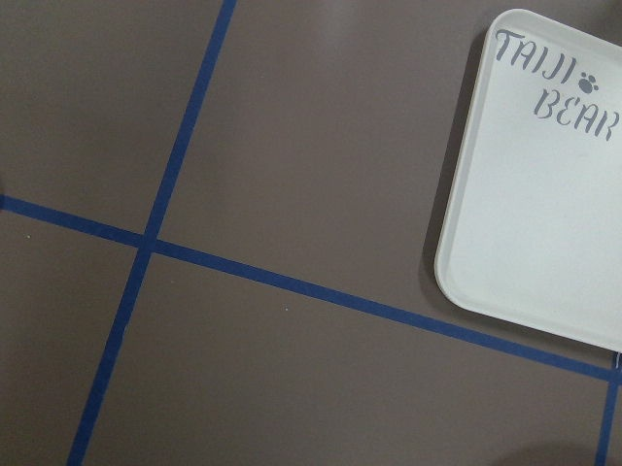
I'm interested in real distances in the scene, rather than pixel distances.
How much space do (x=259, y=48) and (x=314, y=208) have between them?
0.137m

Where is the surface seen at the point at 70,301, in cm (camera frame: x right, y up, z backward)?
(-17.0, -4.7, -31.9)

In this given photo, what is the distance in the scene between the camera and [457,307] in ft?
1.198

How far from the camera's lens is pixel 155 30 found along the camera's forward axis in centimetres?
35.2

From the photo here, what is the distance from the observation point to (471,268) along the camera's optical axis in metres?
0.368

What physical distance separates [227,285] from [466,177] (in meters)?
0.214

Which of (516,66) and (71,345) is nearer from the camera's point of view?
(71,345)

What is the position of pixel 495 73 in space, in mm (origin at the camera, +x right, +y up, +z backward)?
(160, 142, -394)

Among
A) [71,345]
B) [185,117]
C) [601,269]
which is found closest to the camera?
[71,345]

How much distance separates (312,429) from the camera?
0.336 metres

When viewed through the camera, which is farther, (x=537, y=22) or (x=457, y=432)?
(x=537, y=22)

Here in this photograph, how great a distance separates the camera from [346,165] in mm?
364

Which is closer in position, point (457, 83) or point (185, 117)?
point (185, 117)

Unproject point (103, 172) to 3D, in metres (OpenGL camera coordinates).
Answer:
(-0.153, 0.047, -0.333)

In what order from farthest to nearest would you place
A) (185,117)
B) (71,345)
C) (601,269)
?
(601,269)
(185,117)
(71,345)

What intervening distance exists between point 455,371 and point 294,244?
16.3cm

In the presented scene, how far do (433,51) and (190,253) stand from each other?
266 millimetres

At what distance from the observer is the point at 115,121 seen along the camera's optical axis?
0.339m

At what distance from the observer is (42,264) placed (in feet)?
1.048

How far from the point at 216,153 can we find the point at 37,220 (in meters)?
0.136

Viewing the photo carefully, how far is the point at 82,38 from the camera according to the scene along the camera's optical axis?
0.342 meters

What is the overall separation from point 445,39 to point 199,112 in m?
0.220

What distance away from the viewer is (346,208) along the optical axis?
360 millimetres
